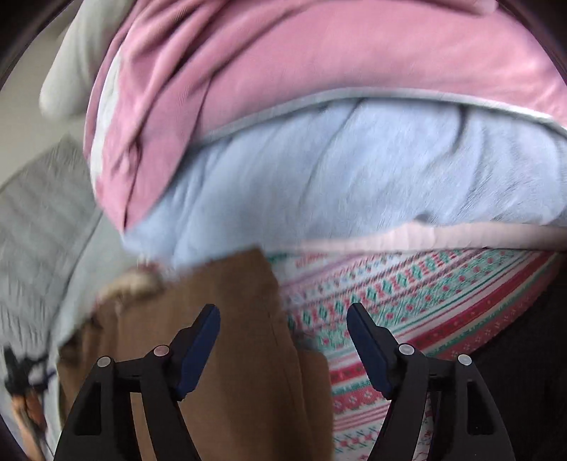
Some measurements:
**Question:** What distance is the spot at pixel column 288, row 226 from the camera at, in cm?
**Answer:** 22.3cm

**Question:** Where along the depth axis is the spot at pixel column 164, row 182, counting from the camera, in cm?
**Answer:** 19.1cm

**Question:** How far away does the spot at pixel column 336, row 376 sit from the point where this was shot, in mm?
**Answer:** 185mm

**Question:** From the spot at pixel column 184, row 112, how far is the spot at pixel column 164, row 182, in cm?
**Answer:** 8.3cm

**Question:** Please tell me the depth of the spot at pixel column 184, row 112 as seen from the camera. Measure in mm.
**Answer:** 132mm

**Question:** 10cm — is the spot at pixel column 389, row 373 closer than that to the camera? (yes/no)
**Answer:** yes

